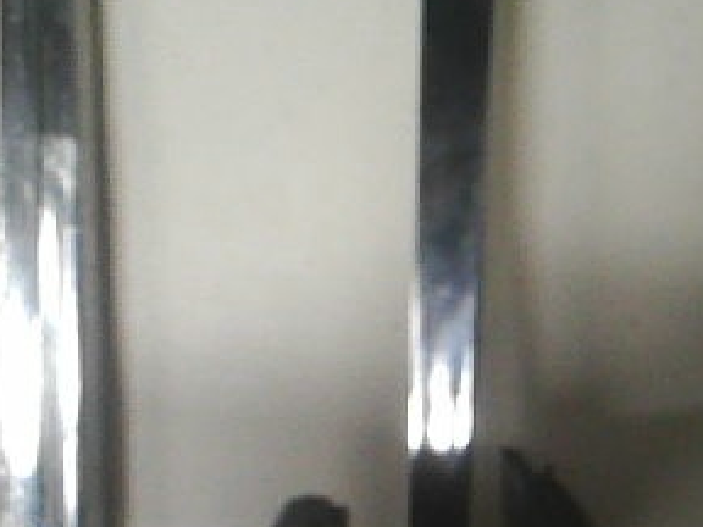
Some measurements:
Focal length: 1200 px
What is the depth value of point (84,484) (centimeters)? about 14.5 cm
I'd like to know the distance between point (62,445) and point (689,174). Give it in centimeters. about 7.9 cm
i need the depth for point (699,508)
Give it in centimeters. about 12.6 cm
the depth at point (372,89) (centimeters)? about 12.9 cm
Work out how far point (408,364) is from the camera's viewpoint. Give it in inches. about 5.2 in
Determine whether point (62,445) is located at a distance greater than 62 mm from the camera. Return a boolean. true
